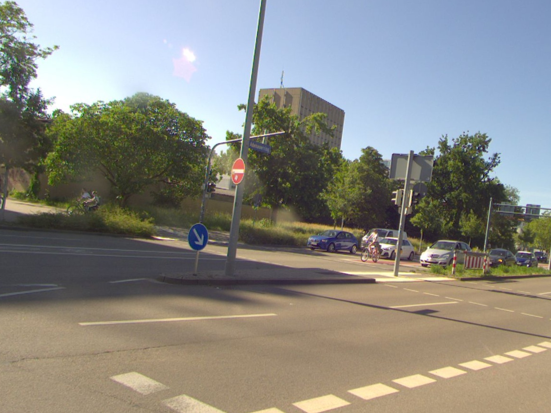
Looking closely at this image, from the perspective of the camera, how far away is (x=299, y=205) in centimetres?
4124

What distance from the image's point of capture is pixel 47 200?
37.6 m

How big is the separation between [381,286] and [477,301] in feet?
8.95

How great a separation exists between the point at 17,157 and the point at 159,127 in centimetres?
1050

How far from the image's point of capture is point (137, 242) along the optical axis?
21.3 m

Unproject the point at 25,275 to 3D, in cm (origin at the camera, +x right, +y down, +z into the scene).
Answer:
(-456, 125, 941)

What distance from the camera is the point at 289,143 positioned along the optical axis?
41173 millimetres

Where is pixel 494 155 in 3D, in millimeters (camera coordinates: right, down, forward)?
(35425, -7966, 72461)

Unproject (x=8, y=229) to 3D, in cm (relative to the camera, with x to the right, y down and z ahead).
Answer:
(-1050, 92, 2042)

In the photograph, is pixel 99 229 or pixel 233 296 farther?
pixel 99 229

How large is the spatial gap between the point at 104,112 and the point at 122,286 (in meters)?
23.8

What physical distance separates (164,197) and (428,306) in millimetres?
31623

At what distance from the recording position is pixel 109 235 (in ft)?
75.4

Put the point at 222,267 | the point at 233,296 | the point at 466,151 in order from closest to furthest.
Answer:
the point at 233,296
the point at 222,267
the point at 466,151

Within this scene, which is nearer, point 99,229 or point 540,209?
point 99,229

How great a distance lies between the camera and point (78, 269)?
11008 millimetres

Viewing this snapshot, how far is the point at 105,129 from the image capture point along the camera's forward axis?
29.9m

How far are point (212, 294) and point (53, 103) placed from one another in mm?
15597

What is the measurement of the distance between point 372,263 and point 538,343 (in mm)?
16867

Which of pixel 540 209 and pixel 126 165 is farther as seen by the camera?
pixel 540 209

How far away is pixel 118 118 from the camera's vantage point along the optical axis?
29994 mm

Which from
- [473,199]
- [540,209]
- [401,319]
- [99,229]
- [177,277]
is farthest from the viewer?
[473,199]

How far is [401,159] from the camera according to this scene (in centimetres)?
1758
